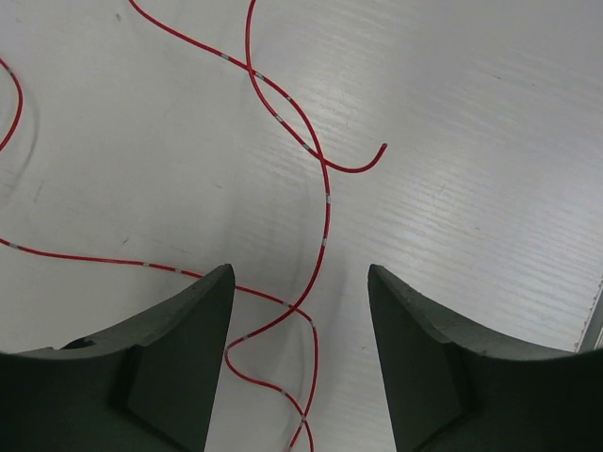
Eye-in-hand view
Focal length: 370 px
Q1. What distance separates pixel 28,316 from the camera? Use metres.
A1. 0.167m

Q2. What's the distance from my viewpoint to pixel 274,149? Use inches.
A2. 6.7in

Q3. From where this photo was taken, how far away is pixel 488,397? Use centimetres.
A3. 5.3cm

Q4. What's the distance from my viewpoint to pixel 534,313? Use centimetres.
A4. 18.3cm

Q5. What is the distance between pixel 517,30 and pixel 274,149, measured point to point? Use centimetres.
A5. 12.9cm

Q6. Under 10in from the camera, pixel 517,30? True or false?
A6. true

